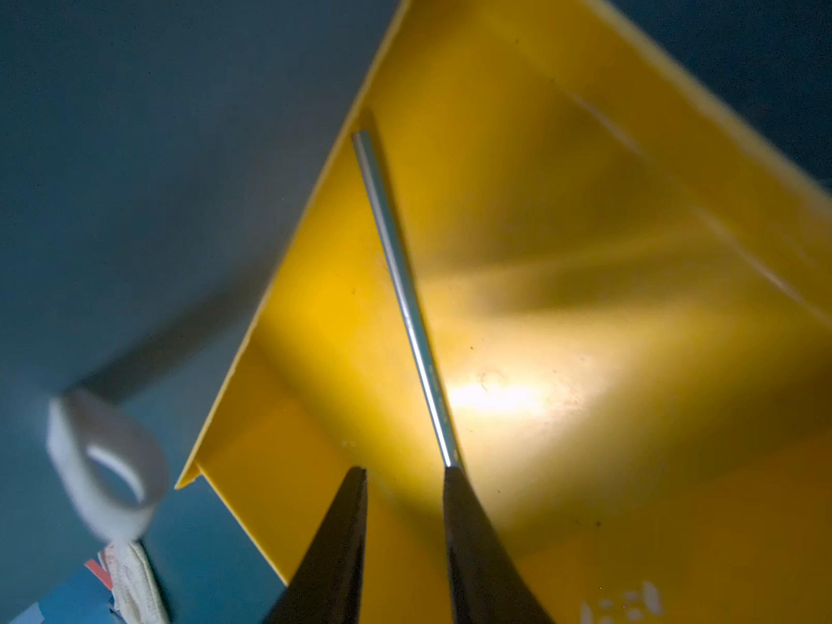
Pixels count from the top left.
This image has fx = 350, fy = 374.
Input: How close are the fingertips to the pulled-out yellow drawer seen at 660,300, distance-wise? A rough figure will do.
Output: approx. 9 centimetres
